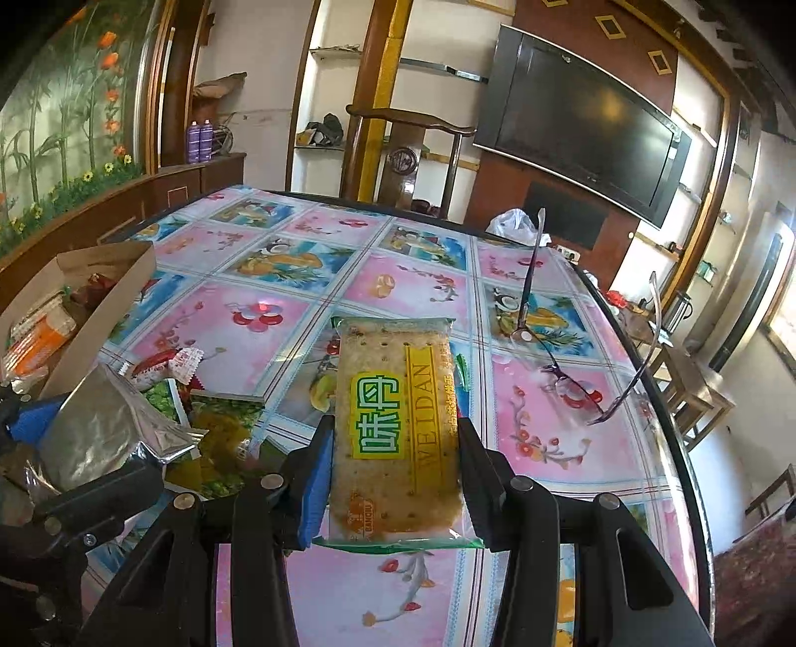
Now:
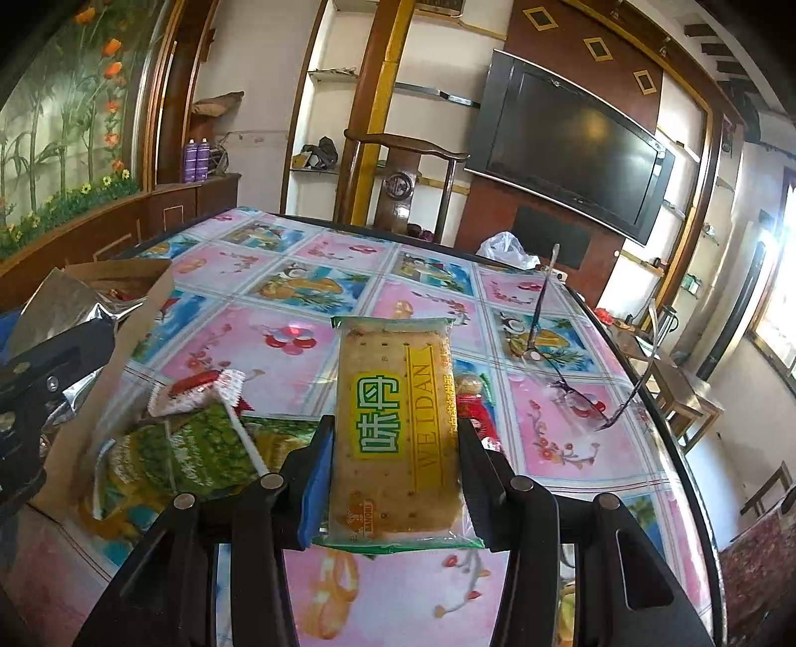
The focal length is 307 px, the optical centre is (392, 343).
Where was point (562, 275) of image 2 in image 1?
[575, 255]
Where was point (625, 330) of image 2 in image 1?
[638, 315]
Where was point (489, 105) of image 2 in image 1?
[498, 81]
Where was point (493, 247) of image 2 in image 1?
[503, 224]
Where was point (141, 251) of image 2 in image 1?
[132, 234]
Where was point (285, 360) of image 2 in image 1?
[249, 337]
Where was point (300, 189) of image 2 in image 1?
[306, 166]
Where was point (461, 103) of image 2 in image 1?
[469, 78]
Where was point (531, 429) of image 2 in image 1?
[510, 419]
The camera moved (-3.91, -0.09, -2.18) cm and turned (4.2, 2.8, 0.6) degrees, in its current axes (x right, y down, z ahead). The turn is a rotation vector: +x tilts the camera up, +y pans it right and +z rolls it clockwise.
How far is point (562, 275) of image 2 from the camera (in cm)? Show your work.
In image 1: (575, 255)
Lens distortion: too large to triangulate
Depth: about 159.4 cm
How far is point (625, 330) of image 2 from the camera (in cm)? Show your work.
In image 1: (638, 315)
Lens distortion: too large to triangulate
Depth: about 164.0 cm
